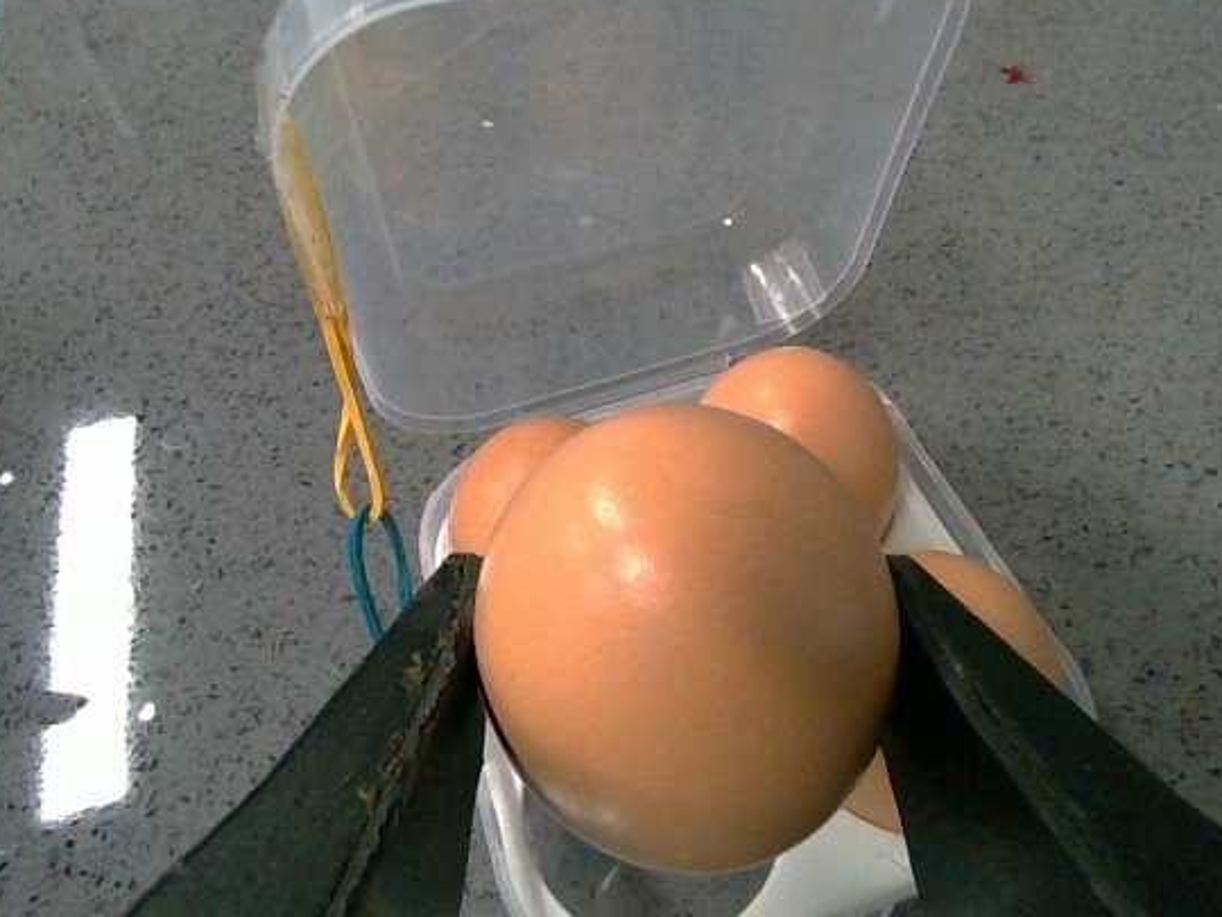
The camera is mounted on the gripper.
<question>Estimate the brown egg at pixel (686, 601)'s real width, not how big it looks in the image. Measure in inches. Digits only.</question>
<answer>1.5</answer>
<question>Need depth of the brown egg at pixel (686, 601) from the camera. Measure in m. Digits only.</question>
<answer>0.074</answer>
